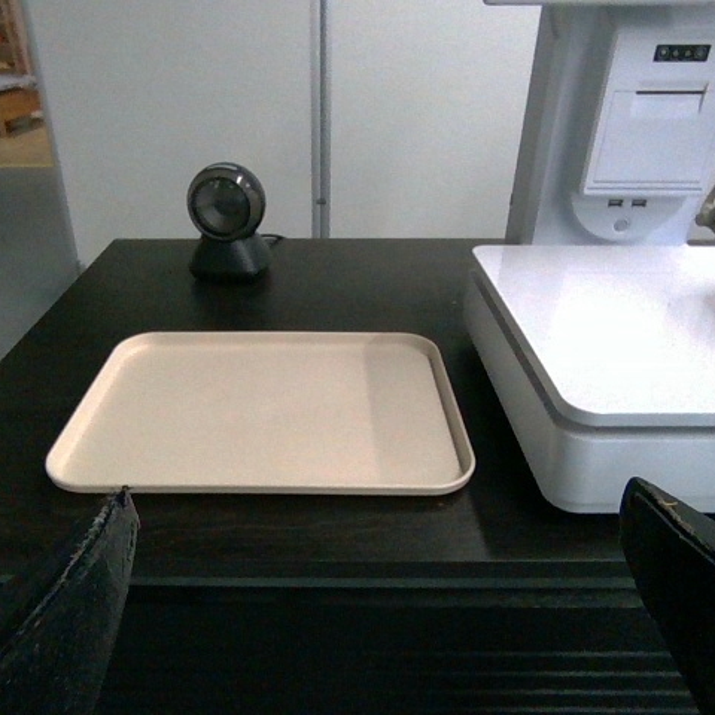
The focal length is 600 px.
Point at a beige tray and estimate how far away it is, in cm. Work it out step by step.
Position in the image: (297, 413)
Edge pixels: (77, 410), (460, 414)
Apparent span = √((460 − 77)² + (414 − 410)²) = 383 px
Real span ≈ 30.6 cm
Depth = focal length × real span / apparent span = 600 × 30.6 / 383 = 47.9 cm
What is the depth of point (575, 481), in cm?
36.3
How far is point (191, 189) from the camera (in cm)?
70.8
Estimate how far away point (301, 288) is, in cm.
71.8
